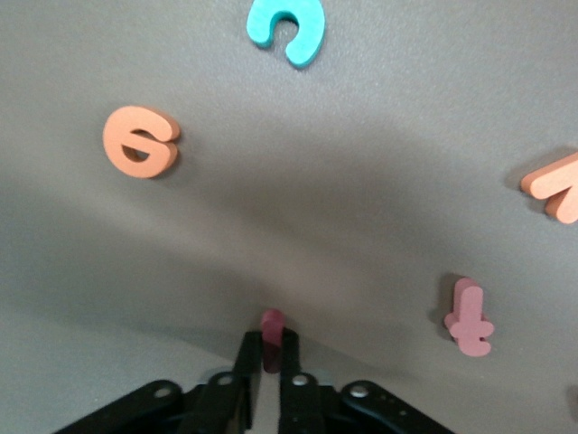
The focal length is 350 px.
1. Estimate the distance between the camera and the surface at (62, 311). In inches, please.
6.2
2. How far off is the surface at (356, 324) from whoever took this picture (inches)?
6.0
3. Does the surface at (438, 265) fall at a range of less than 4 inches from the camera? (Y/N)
N
